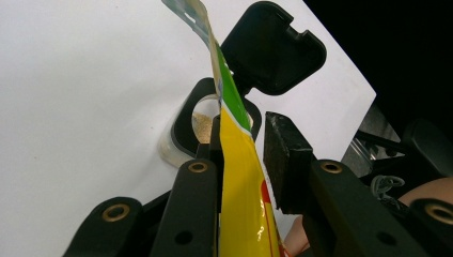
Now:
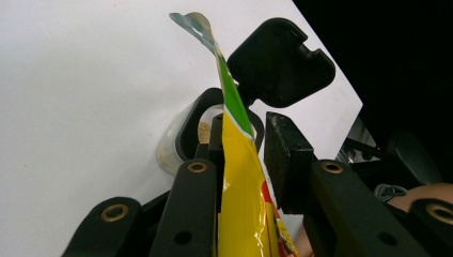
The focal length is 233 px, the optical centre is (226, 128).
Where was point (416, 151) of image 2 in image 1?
[435, 140]
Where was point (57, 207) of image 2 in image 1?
[64, 196]
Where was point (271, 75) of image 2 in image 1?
[264, 61]
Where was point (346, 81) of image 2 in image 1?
[357, 71]
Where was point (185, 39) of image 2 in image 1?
[185, 35]
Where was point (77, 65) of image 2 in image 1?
[82, 64]
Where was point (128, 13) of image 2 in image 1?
[129, 13]
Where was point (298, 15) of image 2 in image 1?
[303, 6]
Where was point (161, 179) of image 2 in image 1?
[164, 171]
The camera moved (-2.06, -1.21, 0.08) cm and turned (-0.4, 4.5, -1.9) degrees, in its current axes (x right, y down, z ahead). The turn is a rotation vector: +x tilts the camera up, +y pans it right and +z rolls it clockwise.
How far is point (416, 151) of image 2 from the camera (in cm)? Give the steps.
Match in image 1: (435, 140)
Lens distortion: small
Without the rotation = (435, 140) rotated by (0.4, -4.5, 1.9) degrees = (404, 144)
Parallax in x = 404 - 416 = -12 px
Pixels from centre = 404 - 226 = 178 px
Depth = (focal length · move right - pixels from centre · move ahead) / parallax = (233 · (-2.06) - 178 · 0.08) / (-12) = (-479.98 - 14.24) / (-12) = -494.22 / (-12) = 41.2 cm
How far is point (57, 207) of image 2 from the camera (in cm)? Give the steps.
Match in image 1: (64, 196)
Lens distortion: small
Without the rotation = (64, 196) rotated by (0.4, -4.5, 1.9) degrees = (33, 192)
Parallax in x = 33 - 57 = -24 px
Pixels from centre = 33 - 226 = -193 px
Depth = (focal length · move right - pixels from centre · move ahead) / parallax = (233 · (-2.06) - (-193) · 0.08) / (-24) = (-479.98 - (-15.44)) / (-24) = -464.54 / (-24) = 19.4 cm
